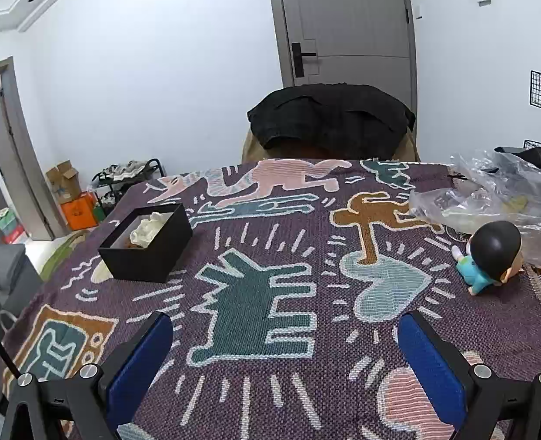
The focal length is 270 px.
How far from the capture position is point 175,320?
0.920 feet

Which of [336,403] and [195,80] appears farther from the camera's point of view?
[195,80]

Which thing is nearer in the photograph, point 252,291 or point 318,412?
point 318,412

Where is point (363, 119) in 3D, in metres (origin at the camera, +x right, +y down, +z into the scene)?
(0.257, -0.287, 0.688)

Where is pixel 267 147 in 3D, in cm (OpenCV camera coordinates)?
(-0.9, -20.5, 74.2)

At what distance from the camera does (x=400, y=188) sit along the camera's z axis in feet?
1.506

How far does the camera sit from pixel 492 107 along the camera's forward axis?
70.5 centimetres

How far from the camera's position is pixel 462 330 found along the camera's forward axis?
0.658 ft

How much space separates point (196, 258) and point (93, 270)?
208 mm

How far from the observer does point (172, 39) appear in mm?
1449

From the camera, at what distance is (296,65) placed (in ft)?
4.906

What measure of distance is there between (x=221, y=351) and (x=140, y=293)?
16.1 centimetres

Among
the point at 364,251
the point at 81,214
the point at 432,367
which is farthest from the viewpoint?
the point at 81,214

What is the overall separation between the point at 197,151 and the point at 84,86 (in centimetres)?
122.5

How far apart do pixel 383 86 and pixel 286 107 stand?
1.155 m

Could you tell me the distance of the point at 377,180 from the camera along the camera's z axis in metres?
0.484

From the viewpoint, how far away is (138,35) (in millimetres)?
1421

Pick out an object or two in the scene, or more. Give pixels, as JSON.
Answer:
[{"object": "clear plastic bag", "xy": [507, 203]}]
